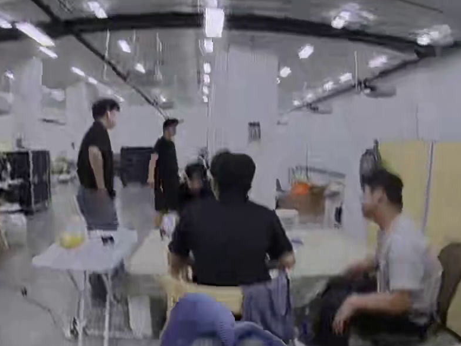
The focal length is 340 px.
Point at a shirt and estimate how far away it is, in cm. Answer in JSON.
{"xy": [229, 240], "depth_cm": 140.4}
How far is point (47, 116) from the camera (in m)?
7.033
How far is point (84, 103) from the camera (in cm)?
701.3
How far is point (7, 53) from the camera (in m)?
6.119
